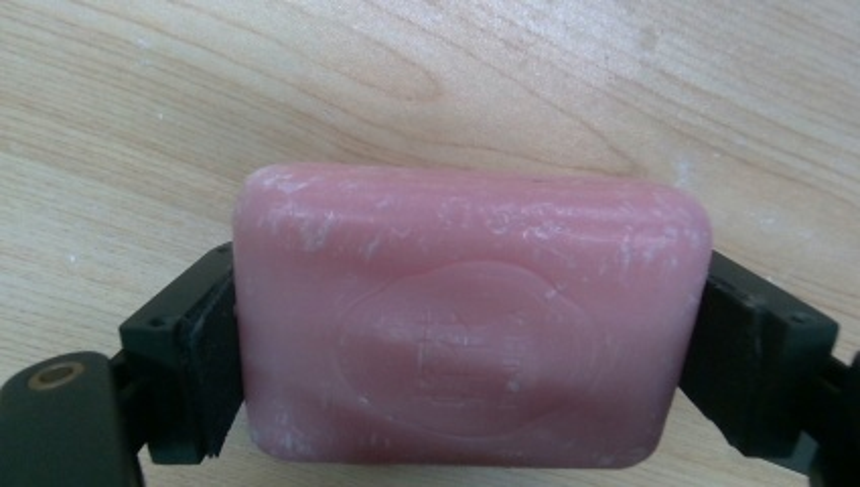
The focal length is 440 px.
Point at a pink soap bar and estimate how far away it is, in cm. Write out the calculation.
Pixel: (469, 301)
Edges: (238, 311), (692, 321)
Span in the image = √((692 - 238)² + (321 - 311)²) = 454 px
Physical span ≈ 7.1 cm
Depth = focal length · physical span / span in the image = 440 · 7.1 / 454 = 6.9 cm
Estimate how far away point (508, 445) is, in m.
0.071
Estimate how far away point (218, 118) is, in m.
0.092
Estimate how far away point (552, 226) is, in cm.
6.1
